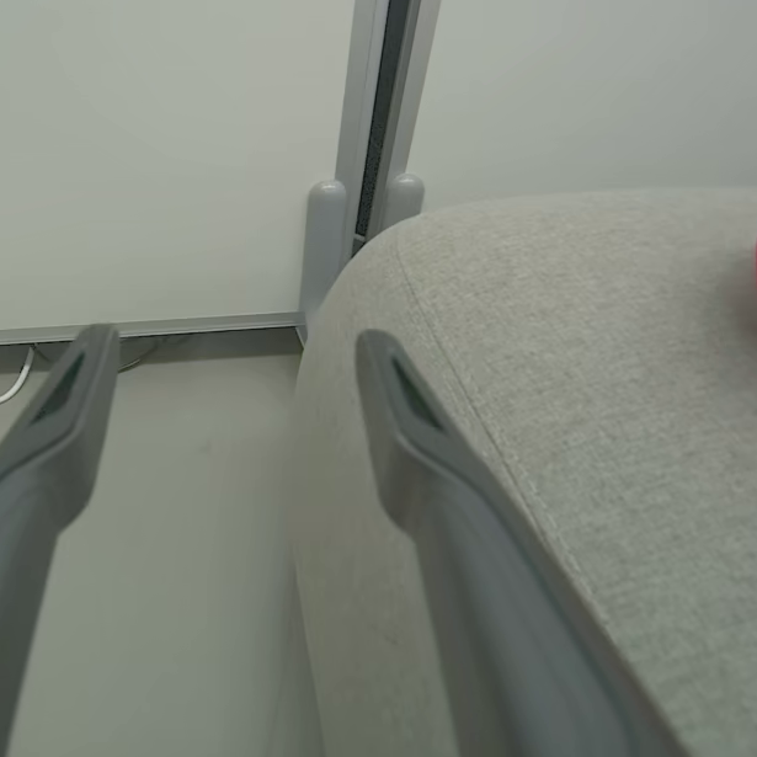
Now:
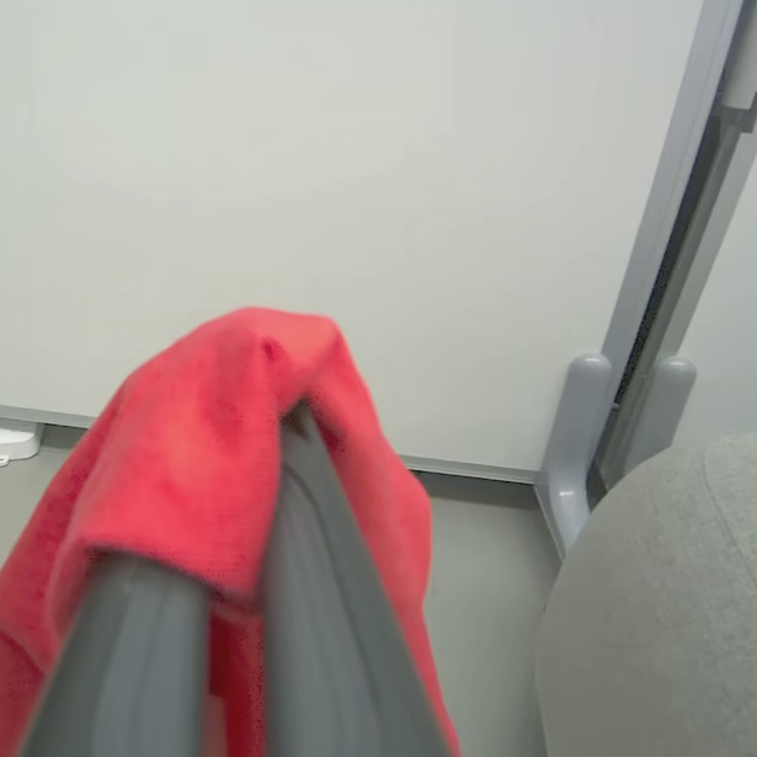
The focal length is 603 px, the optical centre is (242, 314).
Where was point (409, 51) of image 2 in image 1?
out of view
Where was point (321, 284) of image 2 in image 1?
[28, 134]
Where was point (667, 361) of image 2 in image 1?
[397, 179]
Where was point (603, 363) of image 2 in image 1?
[339, 189]
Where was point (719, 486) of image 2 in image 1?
[408, 254]
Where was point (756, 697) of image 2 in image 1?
hidden
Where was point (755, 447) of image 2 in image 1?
[446, 215]
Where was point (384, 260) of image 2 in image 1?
[93, 95]
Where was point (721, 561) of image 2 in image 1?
[405, 322]
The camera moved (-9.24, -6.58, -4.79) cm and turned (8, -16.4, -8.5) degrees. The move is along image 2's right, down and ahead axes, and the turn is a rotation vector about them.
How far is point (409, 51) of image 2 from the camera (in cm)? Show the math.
In image 1: out of view, so can't triangulate
Estimated depth ≈ 50.7 cm
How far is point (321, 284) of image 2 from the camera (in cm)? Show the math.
In image 1: (28, 134)
Lens distortion: small
With the camera's turn undone = (28, 134) rotated by (-8, 16.4, 8.5) degrees = (232, 215)
Shift in x = 232 − 321 = -89 px
Pixels from centre = 232 − 242 = -10 px
Depth = (focal length × move right − pixels from centre × move ahead) / shift = (603 × (-9.24) − (-10) × (-4.79)) / (-89) = (-5571.72 − 47.9) / (-89) = -5619.62 / (-89) = 63.1 cm
